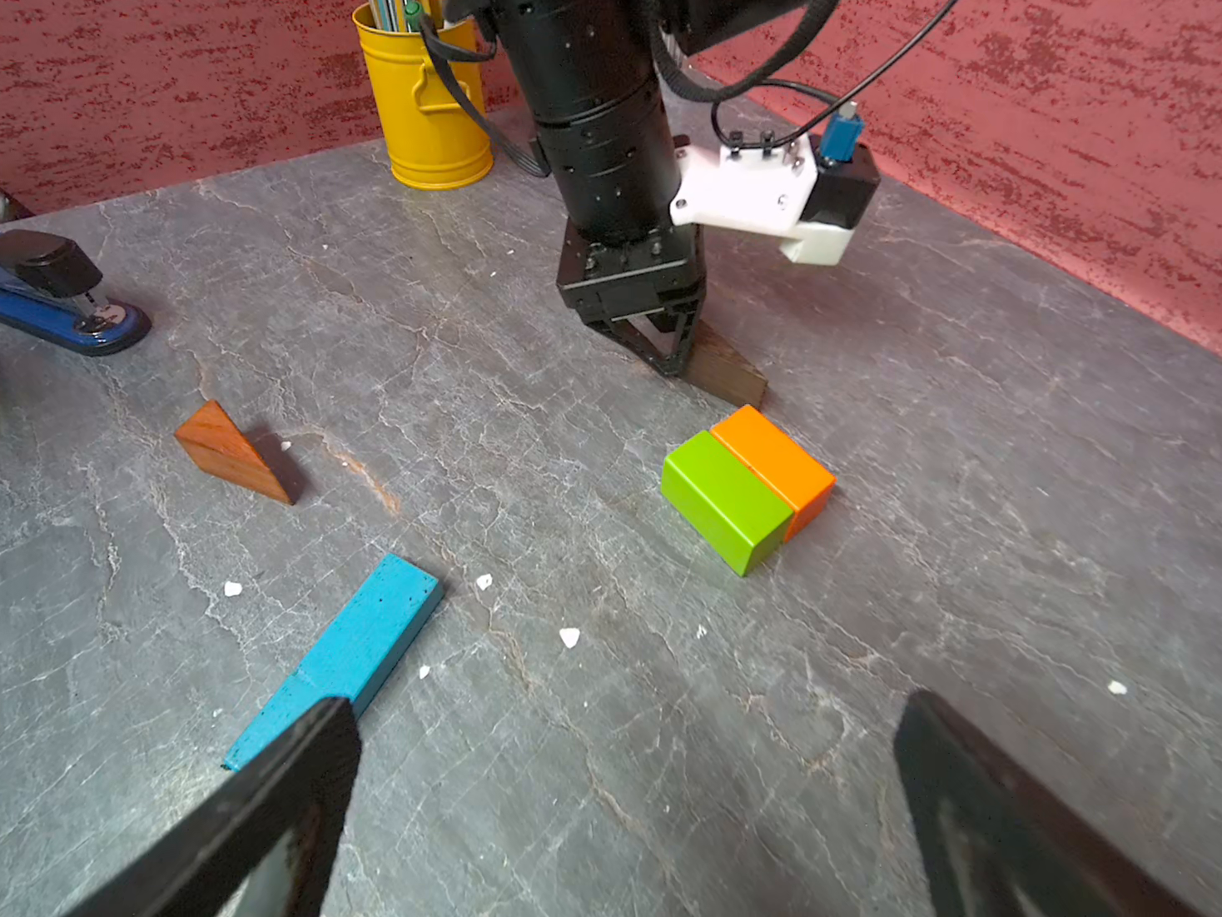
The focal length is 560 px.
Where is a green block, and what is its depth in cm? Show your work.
Pixel: (720, 496)
Endpoints: (677, 450), (773, 550)
Size in pixels = √((773 - 677)² + (550 - 450)²) = 139 px
Real size ≈ 6.4 cm
Depth = focal length × real size / size in pixels = 560 × 6.4 / 139 = 25.8 cm
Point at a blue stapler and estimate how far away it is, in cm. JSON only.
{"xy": [26, 277], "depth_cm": 32.6}
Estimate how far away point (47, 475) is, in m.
0.297
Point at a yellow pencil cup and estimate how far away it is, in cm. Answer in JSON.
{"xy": [437, 146], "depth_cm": 47.4}
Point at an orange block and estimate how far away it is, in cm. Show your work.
Pixel: (775, 458)
Endpoints: (740, 408), (815, 516)
Size in pixels = √((815 - 740)² + (516 - 408)²) = 131 px
Real size ≈ 6.4 cm
Depth = focal length × real size / size in pixels = 560 × 6.4 / 131 = 27.4 cm
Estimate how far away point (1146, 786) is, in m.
0.222
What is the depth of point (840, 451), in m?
0.325
